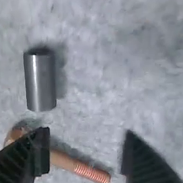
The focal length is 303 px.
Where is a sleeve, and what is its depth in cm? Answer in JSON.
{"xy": [40, 79], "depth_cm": 17.0}
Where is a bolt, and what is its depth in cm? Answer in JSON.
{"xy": [79, 169], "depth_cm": 19.9}
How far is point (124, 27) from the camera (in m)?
0.177
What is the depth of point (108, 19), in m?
0.176
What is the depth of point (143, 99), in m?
0.192
